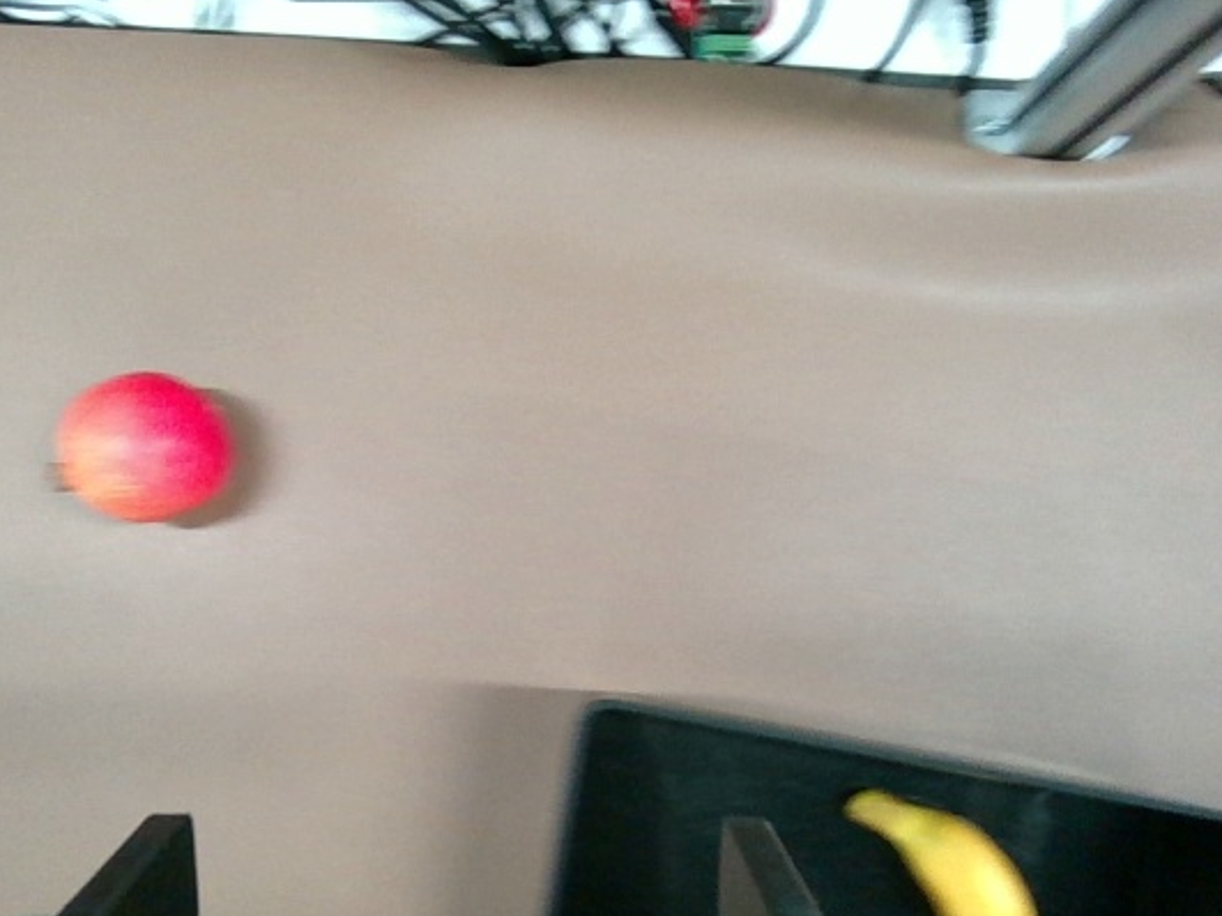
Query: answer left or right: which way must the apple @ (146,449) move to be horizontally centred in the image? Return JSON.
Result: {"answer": "right"}
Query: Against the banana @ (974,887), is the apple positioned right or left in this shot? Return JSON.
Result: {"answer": "left"}
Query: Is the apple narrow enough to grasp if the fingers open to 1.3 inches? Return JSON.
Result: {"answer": false}
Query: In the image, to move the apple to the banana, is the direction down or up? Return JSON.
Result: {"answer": "down"}
